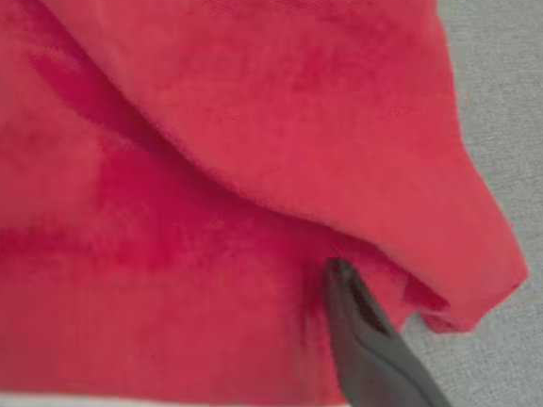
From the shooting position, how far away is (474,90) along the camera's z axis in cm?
22.4

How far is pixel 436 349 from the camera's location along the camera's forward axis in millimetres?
174

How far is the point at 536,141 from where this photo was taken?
22.4 centimetres

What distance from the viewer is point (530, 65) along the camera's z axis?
242 millimetres
